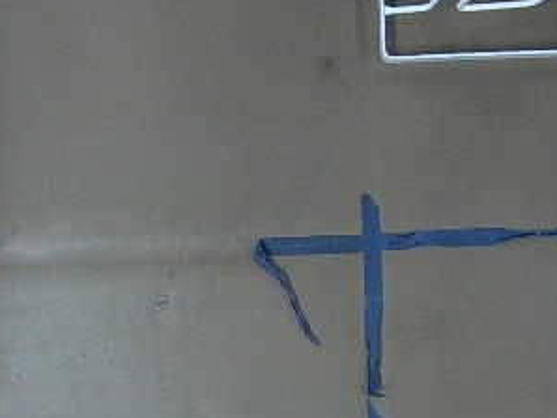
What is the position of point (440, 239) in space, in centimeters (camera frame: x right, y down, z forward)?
(8.9, 1.7, 47.4)

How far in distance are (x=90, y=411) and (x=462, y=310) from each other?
21.3 centimetres

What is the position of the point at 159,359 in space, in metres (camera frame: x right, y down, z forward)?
(-0.066, 0.083, 0.480)

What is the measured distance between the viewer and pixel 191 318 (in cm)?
47.9

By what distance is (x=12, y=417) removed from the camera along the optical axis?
483 mm

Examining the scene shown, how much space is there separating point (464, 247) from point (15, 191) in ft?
0.82

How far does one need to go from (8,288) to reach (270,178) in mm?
158

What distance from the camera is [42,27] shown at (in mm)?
478

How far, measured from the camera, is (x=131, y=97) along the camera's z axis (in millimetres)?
477

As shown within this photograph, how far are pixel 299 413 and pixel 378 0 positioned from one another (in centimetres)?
23.1

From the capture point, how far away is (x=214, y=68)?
0.48 meters

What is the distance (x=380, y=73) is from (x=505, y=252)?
12.0cm

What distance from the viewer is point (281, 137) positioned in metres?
0.47

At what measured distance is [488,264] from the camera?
1.552 ft

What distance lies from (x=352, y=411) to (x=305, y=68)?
191 mm

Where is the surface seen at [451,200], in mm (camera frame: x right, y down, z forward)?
(95, -5, 473)

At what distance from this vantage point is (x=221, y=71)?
18.72 inches

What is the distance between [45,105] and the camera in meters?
0.48
